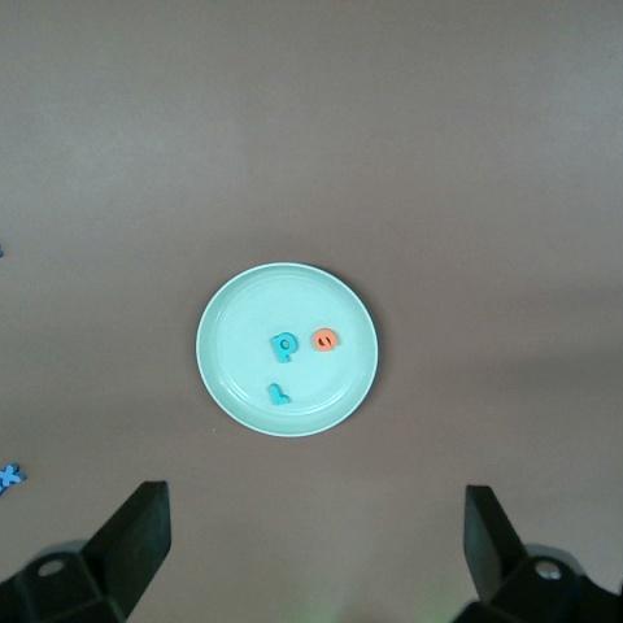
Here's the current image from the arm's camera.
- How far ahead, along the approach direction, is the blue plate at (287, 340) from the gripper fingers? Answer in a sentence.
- The forward offset of the blue plate at (287, 340) from the gripper's fingertips along the gripper's axis is 402 millimetres.
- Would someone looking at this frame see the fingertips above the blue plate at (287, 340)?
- No.
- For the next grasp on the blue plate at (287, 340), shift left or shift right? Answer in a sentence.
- With the gripper as reference, the blue plate at (287, 340) sits to the left.
